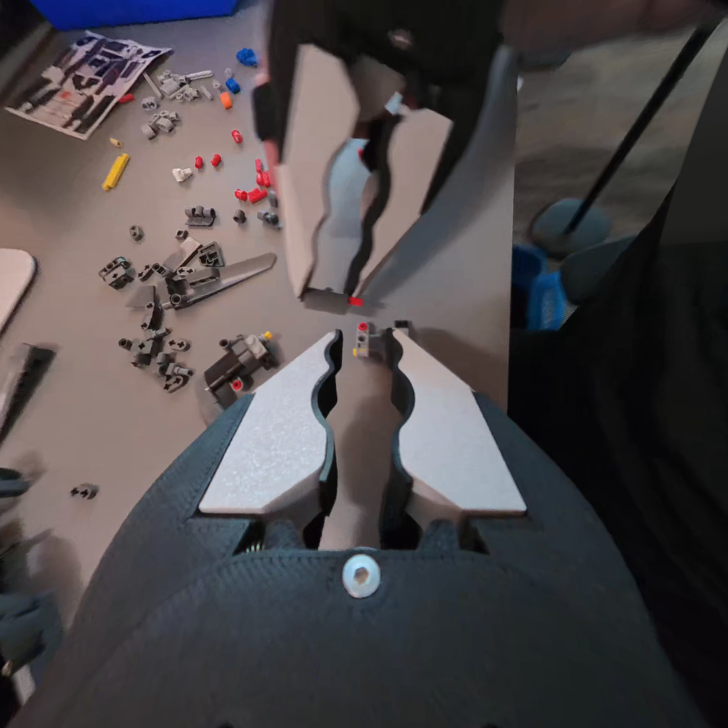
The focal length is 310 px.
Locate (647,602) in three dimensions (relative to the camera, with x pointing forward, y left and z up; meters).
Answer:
(0.168, -0.155, -0.131)

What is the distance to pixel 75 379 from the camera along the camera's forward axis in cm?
22.2

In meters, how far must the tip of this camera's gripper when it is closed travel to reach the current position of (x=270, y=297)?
0.103

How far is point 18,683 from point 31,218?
0.356 m

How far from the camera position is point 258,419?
8.4 cm

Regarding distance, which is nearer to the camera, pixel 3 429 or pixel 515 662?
pixel 515 662

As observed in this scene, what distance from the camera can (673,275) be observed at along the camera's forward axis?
16.6cm

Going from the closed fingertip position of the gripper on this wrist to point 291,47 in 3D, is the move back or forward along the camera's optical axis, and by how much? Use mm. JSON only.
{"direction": "back", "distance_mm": 40}

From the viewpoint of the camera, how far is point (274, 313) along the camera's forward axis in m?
0.216

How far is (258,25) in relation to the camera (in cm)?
34.5

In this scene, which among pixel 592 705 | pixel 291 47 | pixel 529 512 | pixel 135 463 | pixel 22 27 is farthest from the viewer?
pixel 22 27

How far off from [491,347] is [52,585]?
293 millimetres

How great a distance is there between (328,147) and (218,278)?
5.53 inches

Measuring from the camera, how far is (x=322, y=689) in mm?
39

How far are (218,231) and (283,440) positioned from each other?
23.5 cm

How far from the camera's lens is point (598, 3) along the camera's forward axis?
211 millimetres

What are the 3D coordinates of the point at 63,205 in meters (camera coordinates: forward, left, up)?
(0.290, 0.285, 0.151)

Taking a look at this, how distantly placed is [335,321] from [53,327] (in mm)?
228

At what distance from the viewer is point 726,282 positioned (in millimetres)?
148

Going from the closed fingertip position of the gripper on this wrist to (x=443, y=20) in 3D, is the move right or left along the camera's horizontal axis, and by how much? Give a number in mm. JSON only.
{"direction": "right", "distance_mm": 30}

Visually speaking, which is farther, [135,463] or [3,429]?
[3,429]

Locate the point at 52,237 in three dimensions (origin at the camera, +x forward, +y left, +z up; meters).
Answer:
(0.277, 0.282, 0.115)

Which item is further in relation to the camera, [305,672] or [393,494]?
[393,494]

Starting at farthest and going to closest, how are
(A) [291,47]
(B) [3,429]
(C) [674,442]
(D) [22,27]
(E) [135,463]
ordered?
(D) [22,27] > (B) [3,429] > (E) [135,463] > (C) [674,442] > (A) [291,47]

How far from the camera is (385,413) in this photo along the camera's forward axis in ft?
0.597

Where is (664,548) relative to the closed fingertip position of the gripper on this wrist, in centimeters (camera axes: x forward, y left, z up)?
(0.7, -15.6, -11.1)

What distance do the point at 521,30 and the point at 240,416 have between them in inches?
12.84
